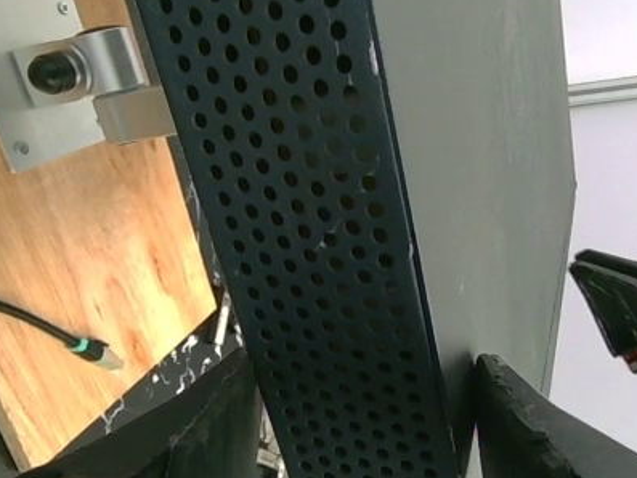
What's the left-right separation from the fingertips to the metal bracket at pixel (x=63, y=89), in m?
0.182 m left

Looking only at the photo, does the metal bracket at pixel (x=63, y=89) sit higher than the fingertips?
yes

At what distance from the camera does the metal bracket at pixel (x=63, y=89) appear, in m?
around 0.359 m

